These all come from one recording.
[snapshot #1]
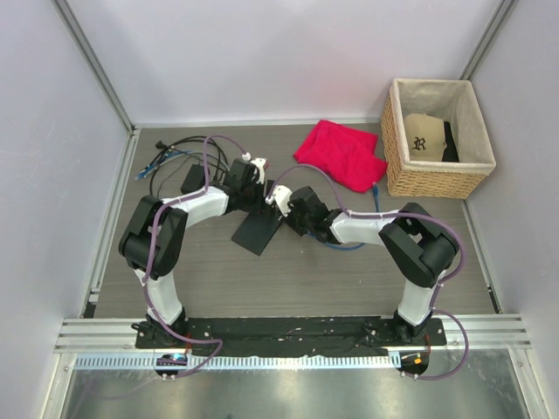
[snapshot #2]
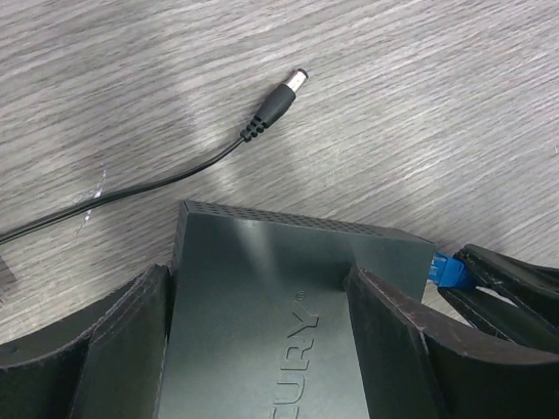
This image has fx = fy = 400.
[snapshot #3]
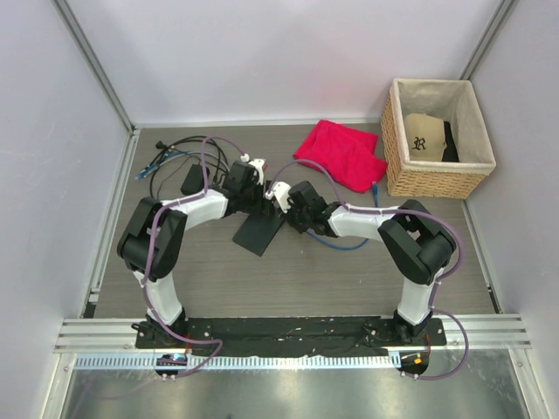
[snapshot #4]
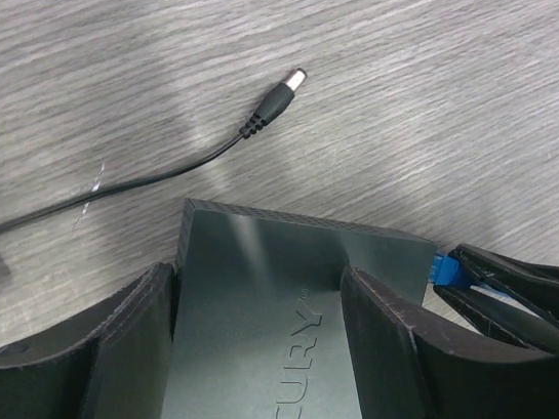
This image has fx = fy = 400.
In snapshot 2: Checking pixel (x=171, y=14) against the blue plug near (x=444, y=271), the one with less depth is pixel (x=171, y=14).
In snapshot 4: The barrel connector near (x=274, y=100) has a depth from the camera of 6 inches.
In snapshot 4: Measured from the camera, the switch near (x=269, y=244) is 5 inches away.
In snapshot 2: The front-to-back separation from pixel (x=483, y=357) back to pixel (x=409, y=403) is 1 inch.
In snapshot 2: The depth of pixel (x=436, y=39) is 7 inches.
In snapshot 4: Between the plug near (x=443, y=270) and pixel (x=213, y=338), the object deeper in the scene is the plug near (x=443, y=270).
